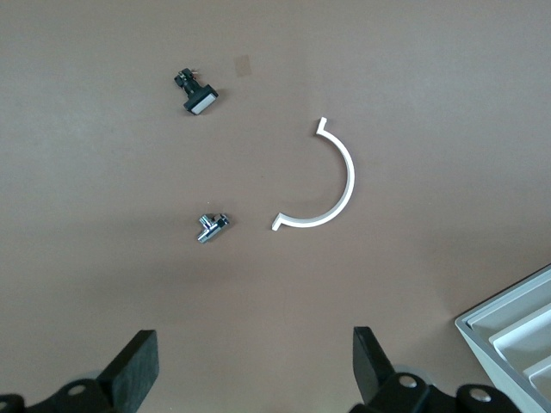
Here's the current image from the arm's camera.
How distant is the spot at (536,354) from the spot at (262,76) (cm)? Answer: approximately 57.5 centimeters
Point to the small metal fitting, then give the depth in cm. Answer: (210,227), 54.9 centimeters
